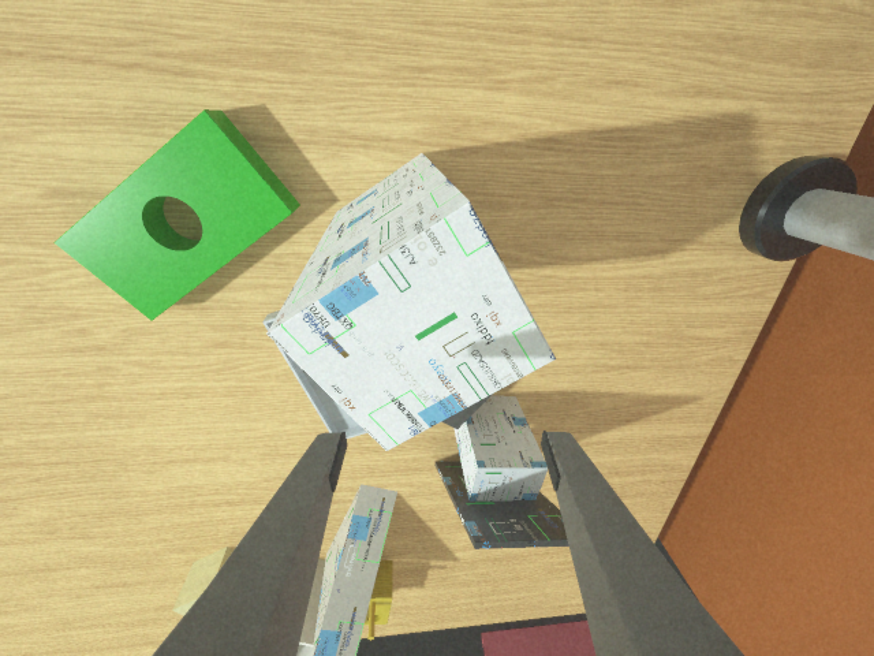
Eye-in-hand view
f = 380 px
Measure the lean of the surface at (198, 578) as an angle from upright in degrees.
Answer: 0
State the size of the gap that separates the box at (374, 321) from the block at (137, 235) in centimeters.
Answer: 2.8
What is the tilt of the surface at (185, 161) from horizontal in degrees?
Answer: 0
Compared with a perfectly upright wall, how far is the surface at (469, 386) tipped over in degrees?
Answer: 90
